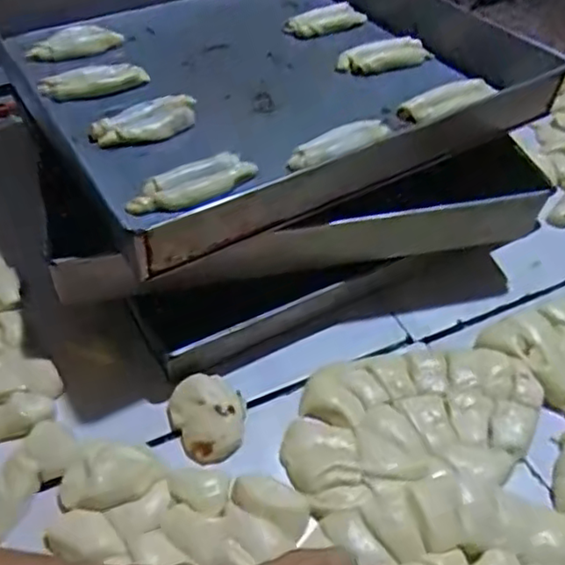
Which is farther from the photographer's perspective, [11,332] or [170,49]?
[170,49]

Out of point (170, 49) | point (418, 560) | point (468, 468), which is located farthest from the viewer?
point (170, 49)

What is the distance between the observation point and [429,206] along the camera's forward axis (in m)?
0.55

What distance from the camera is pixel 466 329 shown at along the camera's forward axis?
1.958 feet

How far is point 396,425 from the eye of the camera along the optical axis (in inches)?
19.97

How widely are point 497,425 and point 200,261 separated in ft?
0.88

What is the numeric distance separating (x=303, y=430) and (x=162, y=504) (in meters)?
0.12

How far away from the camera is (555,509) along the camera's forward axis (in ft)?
1.56

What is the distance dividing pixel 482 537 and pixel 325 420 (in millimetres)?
133

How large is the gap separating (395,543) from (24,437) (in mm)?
283

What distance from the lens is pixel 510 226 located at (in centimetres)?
58.8

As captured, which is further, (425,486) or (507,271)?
(507,271)

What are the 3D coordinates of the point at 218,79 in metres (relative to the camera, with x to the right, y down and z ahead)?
(-0.068, -0.214, 0.636)

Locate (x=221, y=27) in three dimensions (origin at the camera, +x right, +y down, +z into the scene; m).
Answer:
(-0.084, -0.349, 0.822)

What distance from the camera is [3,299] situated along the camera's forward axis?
0.56m

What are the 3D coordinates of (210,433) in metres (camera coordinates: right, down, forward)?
(-0.057, 0.116, 0.481)

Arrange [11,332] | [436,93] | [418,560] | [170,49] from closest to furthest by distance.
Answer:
[418,560]
[11,332]
[436,93]
[170,49]

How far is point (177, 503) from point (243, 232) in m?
0.21

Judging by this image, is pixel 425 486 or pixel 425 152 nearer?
pixel 425 486

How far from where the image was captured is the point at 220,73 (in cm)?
64.2

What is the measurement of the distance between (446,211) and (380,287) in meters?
0.09

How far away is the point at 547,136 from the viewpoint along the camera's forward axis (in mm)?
793

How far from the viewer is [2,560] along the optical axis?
0.32m
